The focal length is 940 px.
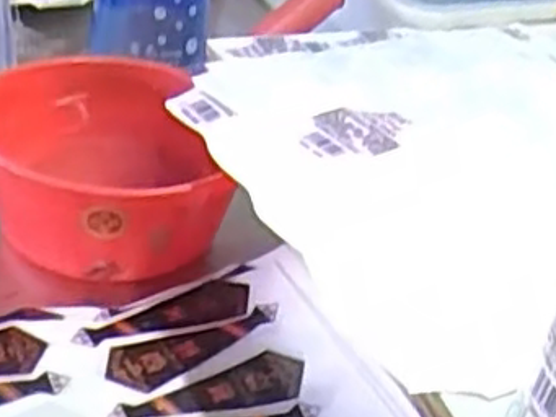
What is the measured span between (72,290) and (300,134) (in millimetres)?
171

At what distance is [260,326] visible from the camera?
566 millimetres

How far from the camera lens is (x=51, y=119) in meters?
0.668

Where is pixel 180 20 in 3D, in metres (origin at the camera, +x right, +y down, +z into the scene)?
(-0.072, -0.140, 0.710)

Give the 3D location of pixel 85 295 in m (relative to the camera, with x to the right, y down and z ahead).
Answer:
(-0.116, 0.053, 0.588)

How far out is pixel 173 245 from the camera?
0.584 metres

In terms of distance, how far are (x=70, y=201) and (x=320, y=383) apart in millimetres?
172

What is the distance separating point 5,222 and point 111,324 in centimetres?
9.5

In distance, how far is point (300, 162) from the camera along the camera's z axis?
0.532m

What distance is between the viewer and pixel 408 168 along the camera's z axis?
54.8 cm

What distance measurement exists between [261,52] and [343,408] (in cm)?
25.9

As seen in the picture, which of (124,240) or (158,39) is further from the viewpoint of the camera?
(158,39)

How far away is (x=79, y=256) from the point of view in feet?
1.884

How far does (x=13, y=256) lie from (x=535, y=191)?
1.084 feet

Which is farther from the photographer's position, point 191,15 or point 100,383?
point 191,15

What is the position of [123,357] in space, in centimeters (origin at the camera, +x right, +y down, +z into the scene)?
(-8.6, 8.3, 53.6)

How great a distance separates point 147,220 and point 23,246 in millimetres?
90

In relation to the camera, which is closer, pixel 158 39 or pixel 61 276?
pixel 61 276

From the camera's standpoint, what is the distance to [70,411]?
49.3cm

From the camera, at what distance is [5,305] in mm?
567

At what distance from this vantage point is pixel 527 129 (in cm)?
59.6

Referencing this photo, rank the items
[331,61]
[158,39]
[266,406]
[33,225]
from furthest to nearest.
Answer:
[158,39] > [331,61] > [33,225] > [266,406]

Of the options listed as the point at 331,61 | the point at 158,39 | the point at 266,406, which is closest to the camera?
the point at 266,406
